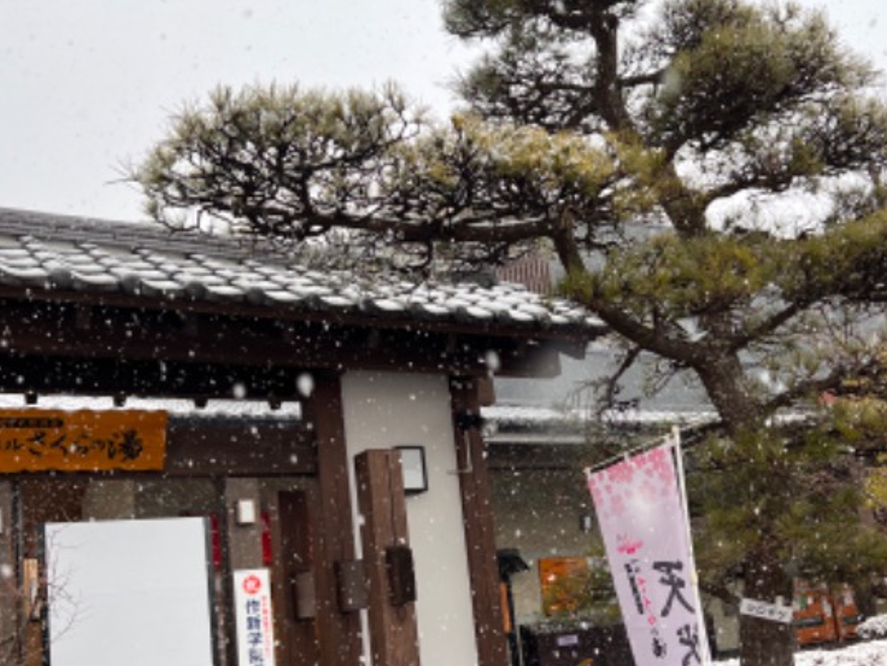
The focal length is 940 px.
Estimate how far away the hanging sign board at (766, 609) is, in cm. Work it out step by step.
Edges: (739, 603), (793, 615)
True span ≈ 34.6 cm
Span in pixels = √((793 - 739)² + (615 - 603)²) = 55 px
Depth = focal length × true span / span in pixels = 940 × 34.6 / 55 = 591.3 cm
